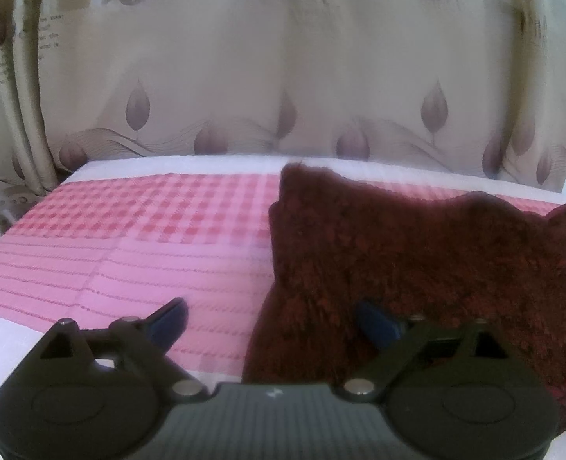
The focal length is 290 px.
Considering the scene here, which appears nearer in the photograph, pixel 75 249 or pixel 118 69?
pixel 75 249

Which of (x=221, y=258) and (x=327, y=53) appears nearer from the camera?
(x=221, y=258)

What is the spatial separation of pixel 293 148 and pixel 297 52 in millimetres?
149

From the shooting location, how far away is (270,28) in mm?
336

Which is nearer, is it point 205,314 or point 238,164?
point 205,314

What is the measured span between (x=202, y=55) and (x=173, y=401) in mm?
433

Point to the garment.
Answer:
(426, 268)

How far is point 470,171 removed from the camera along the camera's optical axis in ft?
1.53

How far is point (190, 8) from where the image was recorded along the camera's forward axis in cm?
31.5

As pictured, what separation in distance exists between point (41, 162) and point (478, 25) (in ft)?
2.60

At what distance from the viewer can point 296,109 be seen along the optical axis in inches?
15.99

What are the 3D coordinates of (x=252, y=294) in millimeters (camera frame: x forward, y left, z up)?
(231, 24, -52)

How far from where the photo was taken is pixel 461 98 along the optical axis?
0.39 m

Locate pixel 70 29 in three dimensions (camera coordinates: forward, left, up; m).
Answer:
(0.283, 0.328, 0.317)

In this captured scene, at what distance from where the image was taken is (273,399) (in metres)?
0.06

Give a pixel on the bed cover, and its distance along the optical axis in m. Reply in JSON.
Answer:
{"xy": [140, 245], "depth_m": 0.275}

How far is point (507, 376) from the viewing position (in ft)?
0.18

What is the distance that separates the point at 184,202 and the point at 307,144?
0.21 meters

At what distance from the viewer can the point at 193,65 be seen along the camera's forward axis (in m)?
0.37
